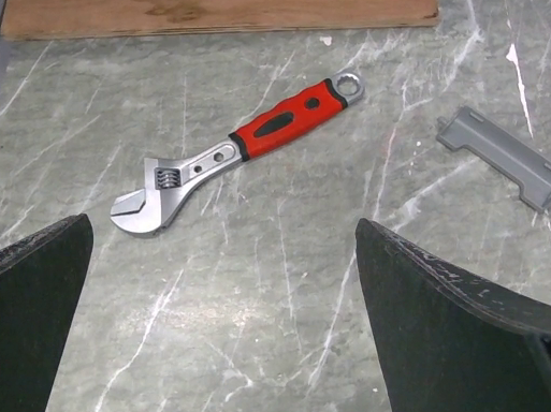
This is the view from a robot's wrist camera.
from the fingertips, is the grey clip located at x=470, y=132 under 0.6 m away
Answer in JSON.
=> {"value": true}
